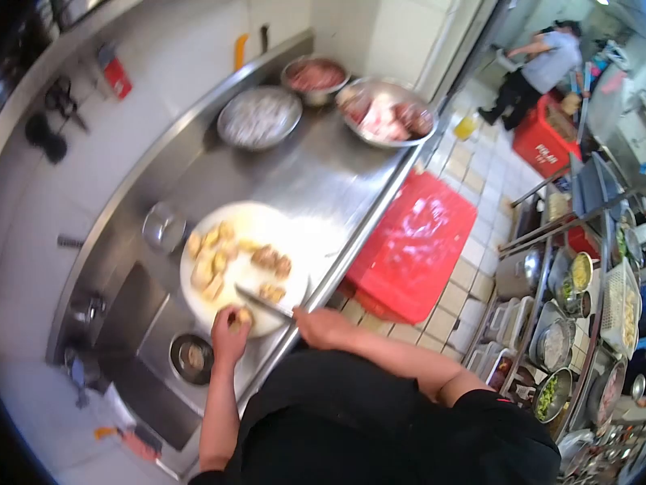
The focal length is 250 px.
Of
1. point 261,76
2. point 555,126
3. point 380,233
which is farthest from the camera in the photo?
point 555,126

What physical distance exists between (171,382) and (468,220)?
64.17 inches

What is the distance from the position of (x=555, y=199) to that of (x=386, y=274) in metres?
1.494

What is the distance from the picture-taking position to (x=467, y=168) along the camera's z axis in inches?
72.38

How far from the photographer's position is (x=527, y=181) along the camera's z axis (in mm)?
1774

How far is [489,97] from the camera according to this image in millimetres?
1903

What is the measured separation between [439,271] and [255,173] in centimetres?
84.2

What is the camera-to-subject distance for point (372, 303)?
1.024 metres

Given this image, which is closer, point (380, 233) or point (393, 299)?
point (393, 299)

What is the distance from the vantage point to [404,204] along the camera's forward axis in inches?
42.49

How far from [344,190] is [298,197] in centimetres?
15.7

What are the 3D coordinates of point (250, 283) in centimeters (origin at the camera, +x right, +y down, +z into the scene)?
(-18.8, 10.6, 62.5)

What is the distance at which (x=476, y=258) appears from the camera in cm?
158.2

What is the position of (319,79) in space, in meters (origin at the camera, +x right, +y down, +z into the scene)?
(-0.027, -0.630, 0.818)

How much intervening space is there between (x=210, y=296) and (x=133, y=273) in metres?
0.425

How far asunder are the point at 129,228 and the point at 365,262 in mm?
916

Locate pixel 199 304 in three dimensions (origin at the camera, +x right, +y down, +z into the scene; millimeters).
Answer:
(-342, 173, 611)

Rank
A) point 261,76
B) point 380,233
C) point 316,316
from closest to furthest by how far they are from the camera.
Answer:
point 316,316 → point 261,76 → point 380,233

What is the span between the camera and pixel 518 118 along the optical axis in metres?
1.725

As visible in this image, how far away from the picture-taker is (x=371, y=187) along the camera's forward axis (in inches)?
32.68

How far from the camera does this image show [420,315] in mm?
924

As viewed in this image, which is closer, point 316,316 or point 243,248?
point 316,316

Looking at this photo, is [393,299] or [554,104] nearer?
[393,299]
